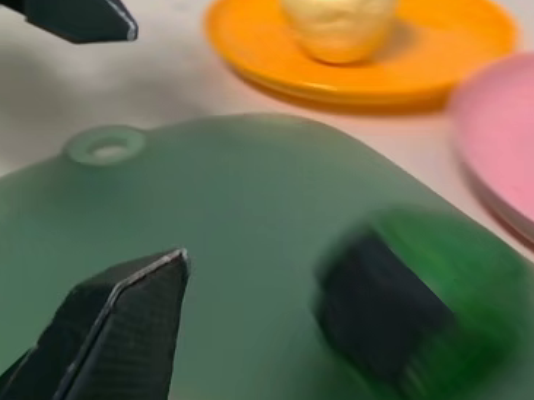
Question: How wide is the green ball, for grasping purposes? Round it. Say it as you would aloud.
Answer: five centimetres

